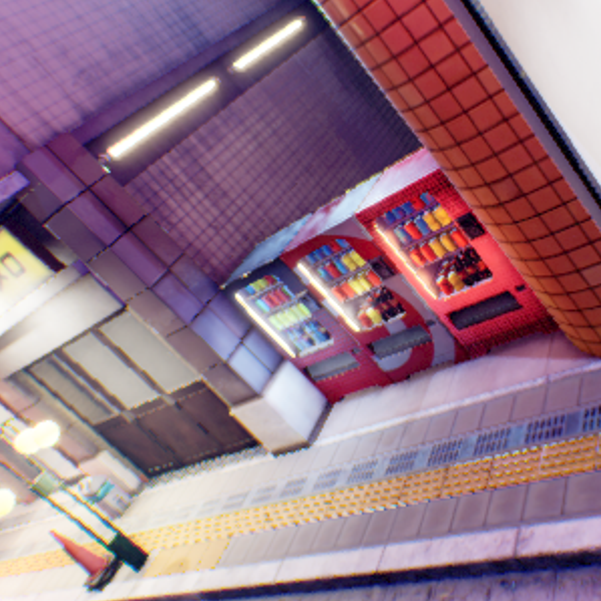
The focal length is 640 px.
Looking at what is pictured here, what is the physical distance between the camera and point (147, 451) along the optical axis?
412 inches

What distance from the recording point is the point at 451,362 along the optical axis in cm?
712

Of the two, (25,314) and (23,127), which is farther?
(25,314)

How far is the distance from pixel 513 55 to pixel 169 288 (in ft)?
15.1

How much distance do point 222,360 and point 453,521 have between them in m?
3.40

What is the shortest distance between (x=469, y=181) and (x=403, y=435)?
305cm

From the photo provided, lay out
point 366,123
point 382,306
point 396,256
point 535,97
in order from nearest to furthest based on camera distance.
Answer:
point 535,97, point 396,256, point 382,306, point 366,123

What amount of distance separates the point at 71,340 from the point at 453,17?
6.73 metres

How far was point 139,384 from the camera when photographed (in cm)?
1163

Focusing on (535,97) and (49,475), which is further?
(49,475)

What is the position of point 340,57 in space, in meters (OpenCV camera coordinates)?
(0.74, -4.37, 11.20)

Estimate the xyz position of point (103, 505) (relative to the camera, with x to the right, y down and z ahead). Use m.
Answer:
(-2.76, 2.95, 10.73)

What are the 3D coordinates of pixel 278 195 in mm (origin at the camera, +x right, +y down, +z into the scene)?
(-257, -1500, 9180)

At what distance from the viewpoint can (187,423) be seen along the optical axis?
9.44 meters

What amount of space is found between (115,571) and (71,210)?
4887 millimetres

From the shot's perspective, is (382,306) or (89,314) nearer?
(382,306)

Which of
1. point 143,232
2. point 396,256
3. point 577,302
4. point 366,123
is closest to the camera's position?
point 577,302

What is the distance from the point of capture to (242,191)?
878cm

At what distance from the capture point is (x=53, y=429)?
8.36m

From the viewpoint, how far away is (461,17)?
3.99 meters

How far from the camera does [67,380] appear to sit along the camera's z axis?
34.8ft

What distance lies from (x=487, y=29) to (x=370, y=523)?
440 cm

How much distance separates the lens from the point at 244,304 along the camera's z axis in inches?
310
